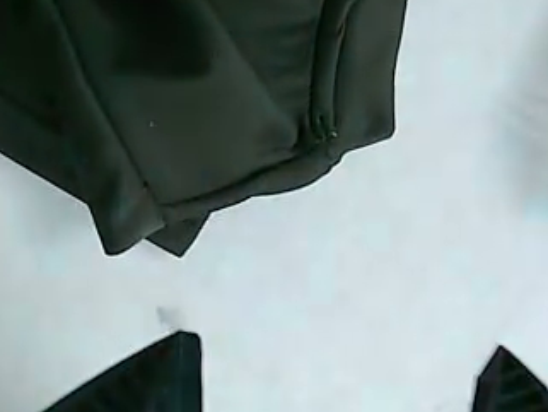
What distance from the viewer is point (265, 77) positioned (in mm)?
218

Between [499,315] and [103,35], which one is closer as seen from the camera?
[103,35]

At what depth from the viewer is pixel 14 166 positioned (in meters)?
0.234

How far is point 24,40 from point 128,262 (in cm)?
7.4

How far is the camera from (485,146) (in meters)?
0.241

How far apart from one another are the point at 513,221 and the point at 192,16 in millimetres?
119

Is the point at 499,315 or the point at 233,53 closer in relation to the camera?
the point at 233,53

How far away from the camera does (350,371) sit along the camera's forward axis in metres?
0.255

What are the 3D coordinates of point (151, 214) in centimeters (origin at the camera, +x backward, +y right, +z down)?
(-20.6, -3.3, 0.2)

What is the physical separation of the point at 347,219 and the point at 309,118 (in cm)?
3.9

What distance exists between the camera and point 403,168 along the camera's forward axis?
24.1 centimetres

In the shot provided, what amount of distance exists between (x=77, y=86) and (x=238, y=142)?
0.045 metres

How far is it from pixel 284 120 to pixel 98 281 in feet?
0.264

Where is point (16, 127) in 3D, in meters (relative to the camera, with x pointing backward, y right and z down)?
(-0.224, -0.075, -0.023)

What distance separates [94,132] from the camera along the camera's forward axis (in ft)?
0.657

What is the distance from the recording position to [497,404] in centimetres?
11.3

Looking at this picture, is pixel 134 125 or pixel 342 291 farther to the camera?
pixel 342 291

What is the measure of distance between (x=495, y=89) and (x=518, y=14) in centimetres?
2.2

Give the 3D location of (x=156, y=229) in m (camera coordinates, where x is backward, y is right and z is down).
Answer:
(-0.209, -0.032, 0.007)

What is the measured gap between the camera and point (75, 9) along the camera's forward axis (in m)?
0.207

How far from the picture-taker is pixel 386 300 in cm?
25.0
